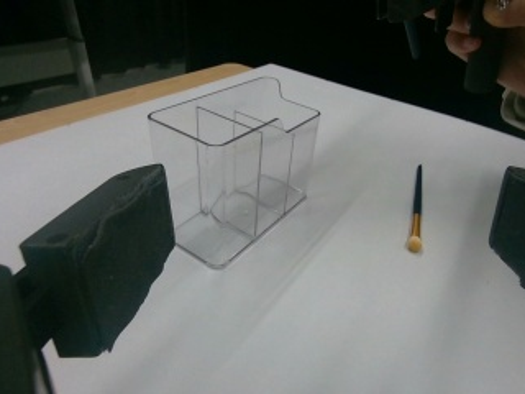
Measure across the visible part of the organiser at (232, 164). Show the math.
Real span ≈ 11.7 cm
Edge pixels: (220, 89), (265, 231)
Apparent span = √((265 − 220)² + (231 − 89)²) = 149 px
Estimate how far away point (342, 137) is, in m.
0.477
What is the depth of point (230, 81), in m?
0.619
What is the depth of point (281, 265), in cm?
27.2
